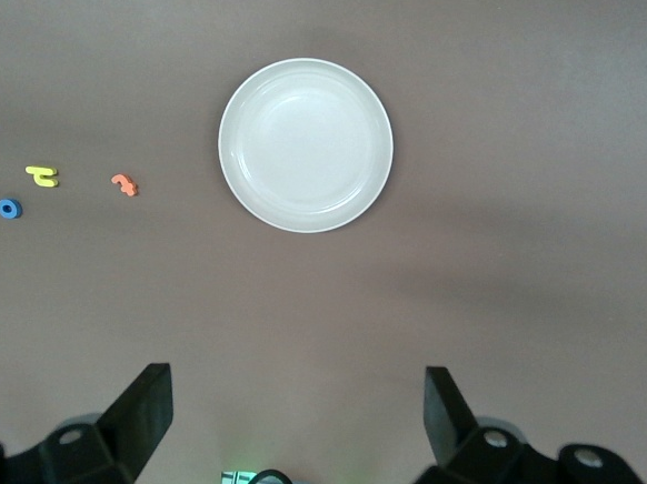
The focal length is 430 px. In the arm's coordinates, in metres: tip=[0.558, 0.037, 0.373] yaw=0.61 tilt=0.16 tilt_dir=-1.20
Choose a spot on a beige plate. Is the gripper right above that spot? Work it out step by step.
Beige plate: at (307, 144)
Spot straight below the gripper: (329, 187)
Error right in the image ≈ -0.026 m
Error up in the image ≈ 0.051 m
Image right, in the arm's axes = (cos(yaw), sin(yaw)) = (cos(0.61), sin(0.61)) = (0.820, 0.573)
Image up, in the arm's axes = (-sin(yaw), cos(yaw)) = (-0.573, 0.820)
Move = error right * image right + error up * image up = -0.026 * (0.820, 0.573) + 0.051 * (-0.573, 0.820) = (-0.051, 0.027) m
Goal = tip + move = (0.558, 0.037) + (-0.051, 0.027) = (0.507, 0.064) m
Length of the move = sqrt((-0.051)^2 + 0.027^2) = 0.058 m
Lined up (within 0.02 m)? 0.058 >= 0.02, so no
